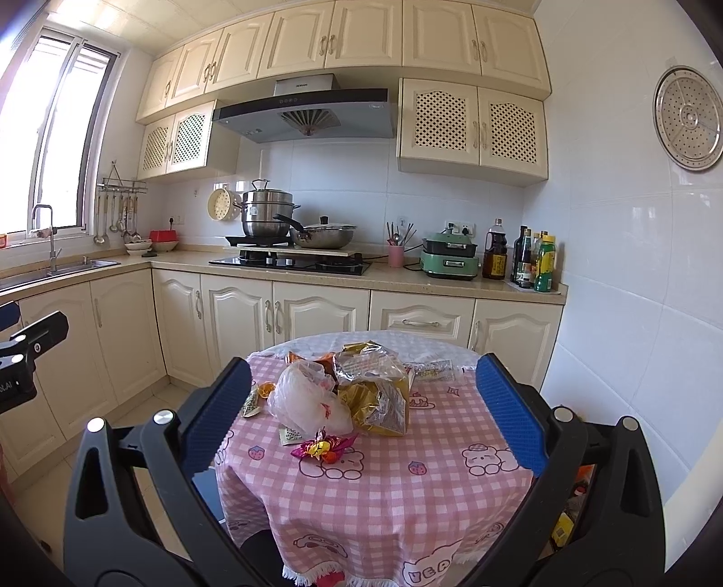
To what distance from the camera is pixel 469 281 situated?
3.703 ft

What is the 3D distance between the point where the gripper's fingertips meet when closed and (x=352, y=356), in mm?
226

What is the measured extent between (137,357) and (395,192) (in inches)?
69.16

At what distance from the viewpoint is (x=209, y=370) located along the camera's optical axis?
1279 mm

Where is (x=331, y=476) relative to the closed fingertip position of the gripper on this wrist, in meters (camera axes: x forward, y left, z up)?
(0.136, 0.039, -0.196)

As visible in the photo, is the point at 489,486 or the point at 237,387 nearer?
the point at 237,387

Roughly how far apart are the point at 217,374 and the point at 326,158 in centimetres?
138.2

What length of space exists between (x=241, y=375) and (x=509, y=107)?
1.534 metres

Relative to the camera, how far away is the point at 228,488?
0.278m

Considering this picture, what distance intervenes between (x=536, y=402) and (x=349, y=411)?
319 millimetres

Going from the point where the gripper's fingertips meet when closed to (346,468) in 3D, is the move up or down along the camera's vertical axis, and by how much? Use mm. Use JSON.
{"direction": "down", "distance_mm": 195}

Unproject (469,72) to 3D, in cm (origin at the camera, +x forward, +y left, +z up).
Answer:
(96.6, -49.2, 96.1)

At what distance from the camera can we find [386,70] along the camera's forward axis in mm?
1062

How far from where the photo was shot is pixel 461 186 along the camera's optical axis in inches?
58.06

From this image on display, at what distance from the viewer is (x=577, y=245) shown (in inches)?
34.44

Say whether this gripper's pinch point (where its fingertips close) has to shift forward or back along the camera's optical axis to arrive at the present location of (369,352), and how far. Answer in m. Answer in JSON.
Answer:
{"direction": "forward", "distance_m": 0.206}

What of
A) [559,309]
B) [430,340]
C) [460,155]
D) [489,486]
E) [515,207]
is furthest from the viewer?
[515,207]

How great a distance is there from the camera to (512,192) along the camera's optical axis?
4.684ft

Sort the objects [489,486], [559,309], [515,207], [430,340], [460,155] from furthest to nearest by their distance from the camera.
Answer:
[515,207]
[460,155]
[559,309]
[430,340]
[489,486]

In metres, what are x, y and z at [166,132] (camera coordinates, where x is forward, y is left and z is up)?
(1.375, 1.360, 1.010)

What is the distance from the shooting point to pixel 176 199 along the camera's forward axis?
1.777 metres

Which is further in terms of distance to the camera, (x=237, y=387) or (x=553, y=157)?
(x=553, y=157)

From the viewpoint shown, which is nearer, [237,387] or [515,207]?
[237,387]

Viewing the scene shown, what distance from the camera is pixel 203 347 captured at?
1.255 meters

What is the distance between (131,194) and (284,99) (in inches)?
54.92

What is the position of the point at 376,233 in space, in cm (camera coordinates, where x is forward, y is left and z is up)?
(158.4, -7.5, 25.8)

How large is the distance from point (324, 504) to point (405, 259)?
137.9 cm
